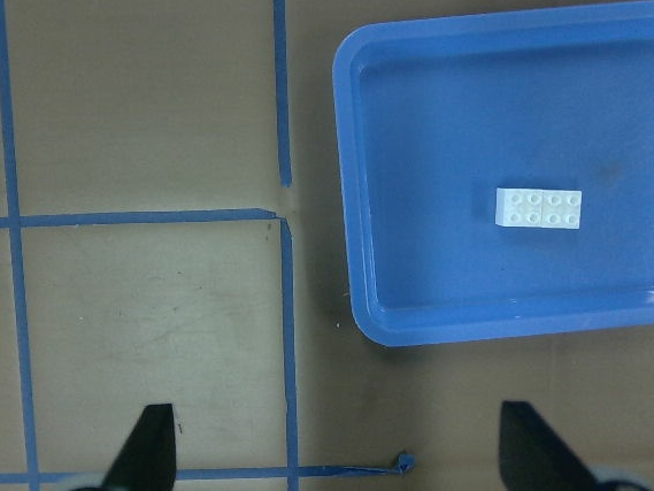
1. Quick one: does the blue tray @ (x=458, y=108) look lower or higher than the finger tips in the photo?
The blue tray @ (x=458, y=108) is higher in the photo.
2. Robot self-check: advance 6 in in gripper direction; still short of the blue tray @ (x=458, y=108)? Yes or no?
Yes.
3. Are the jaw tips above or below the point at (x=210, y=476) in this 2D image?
The jaw tips appear above the point at (x=210, y=476) in the 2D image.
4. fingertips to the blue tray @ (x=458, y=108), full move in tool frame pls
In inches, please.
Move 5.0 in right, 4.7 in up and 12.4 in forward.
